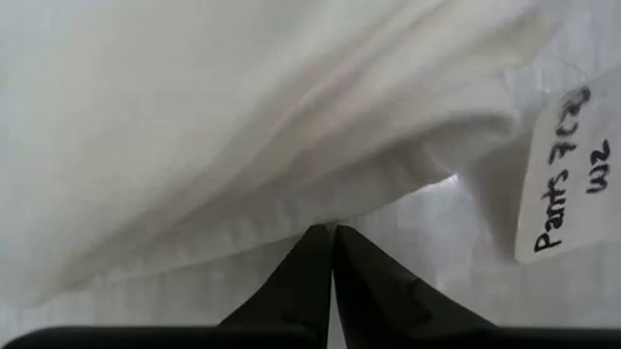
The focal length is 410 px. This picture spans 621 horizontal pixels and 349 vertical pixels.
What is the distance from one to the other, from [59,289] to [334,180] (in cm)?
8.4

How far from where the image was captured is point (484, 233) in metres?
0.110

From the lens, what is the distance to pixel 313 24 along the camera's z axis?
0.111 metres

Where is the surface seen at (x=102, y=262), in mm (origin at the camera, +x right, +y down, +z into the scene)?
(-58, 24, 110)

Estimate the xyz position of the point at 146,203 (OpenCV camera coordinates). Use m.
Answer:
(-0.044, 0.008, 0.106)

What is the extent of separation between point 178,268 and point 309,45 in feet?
0.234

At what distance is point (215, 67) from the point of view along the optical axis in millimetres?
112

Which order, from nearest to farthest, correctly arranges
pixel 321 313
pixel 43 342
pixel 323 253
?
pixel 43 342
pixel 321 313
pixel 323 253

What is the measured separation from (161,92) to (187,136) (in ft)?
0.050

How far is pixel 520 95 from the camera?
111mm

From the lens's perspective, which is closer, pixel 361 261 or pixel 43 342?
pixel 43 342

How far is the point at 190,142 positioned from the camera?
0.107m

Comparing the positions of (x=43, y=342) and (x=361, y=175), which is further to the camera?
(x=361, y=175)

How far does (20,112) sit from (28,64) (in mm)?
14

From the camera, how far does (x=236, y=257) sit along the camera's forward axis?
113 millimetres

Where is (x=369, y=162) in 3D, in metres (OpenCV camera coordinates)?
(0.016, -0.003, 0.112)

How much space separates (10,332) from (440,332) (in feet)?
0.391

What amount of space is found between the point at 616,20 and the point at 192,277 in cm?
13.3

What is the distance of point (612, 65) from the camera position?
0.109m

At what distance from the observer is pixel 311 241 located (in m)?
0.093

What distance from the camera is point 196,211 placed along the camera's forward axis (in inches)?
4.29

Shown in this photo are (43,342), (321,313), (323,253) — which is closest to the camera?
(43,342)

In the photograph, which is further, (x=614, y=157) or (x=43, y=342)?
(x=614, y=157)
